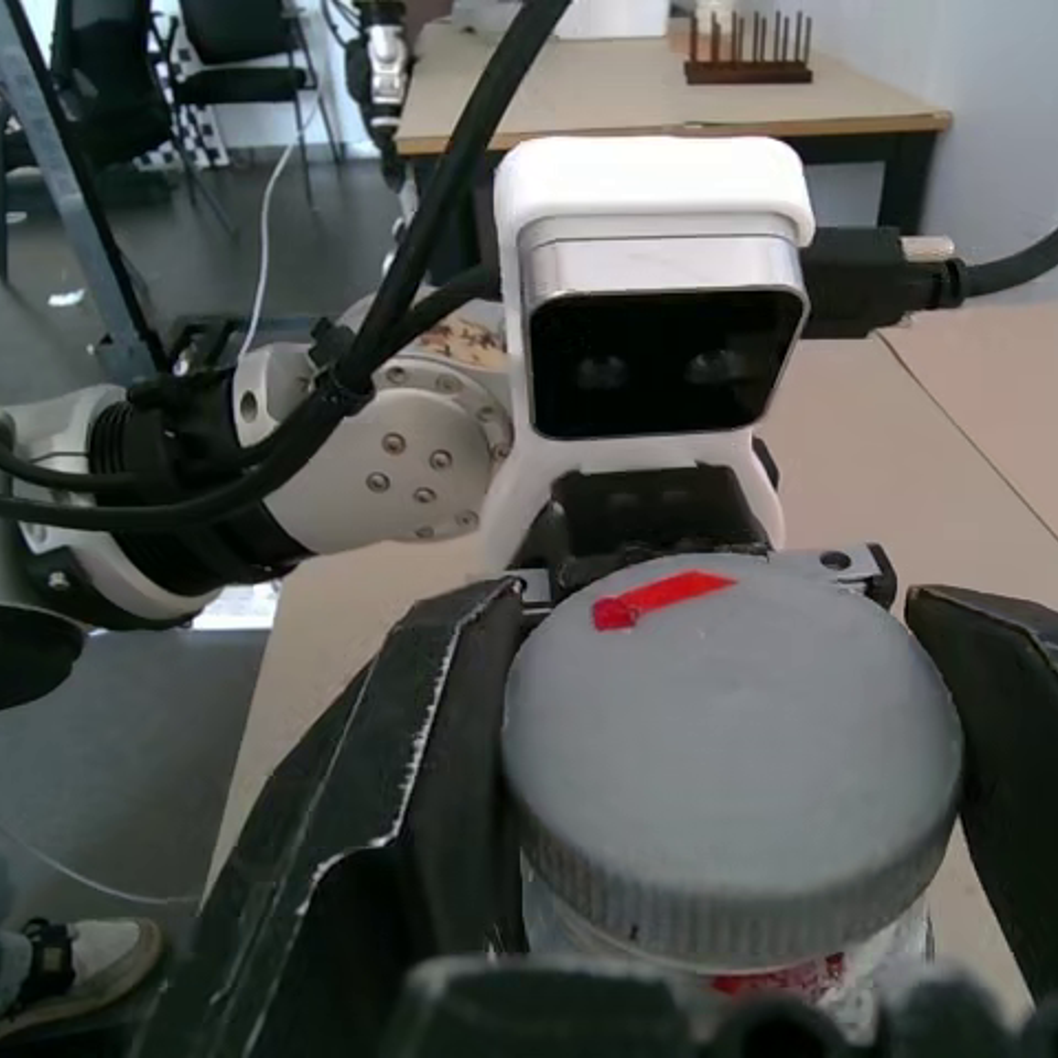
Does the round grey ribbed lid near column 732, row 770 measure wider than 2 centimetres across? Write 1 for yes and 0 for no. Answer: 1
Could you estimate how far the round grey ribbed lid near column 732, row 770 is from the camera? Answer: about 8.0 centimetres
